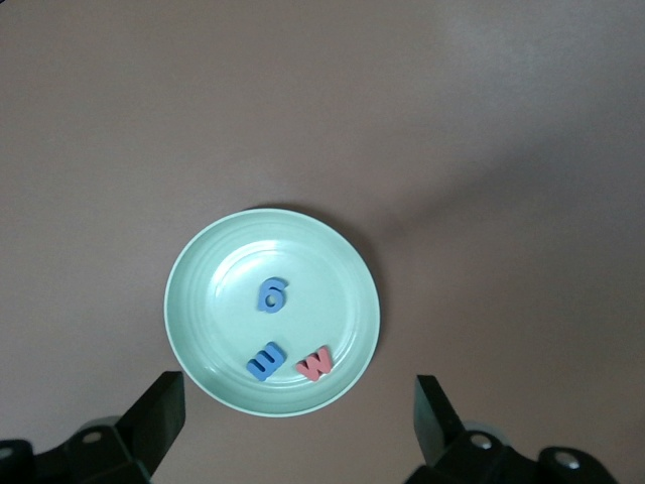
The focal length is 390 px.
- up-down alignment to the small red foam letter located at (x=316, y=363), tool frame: Down by 7cm.
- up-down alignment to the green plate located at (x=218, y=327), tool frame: Down by 4cm.
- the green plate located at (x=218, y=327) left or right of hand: Left.
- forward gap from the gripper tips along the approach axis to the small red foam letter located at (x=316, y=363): 21cm.
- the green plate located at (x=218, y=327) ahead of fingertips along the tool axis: 22cm.
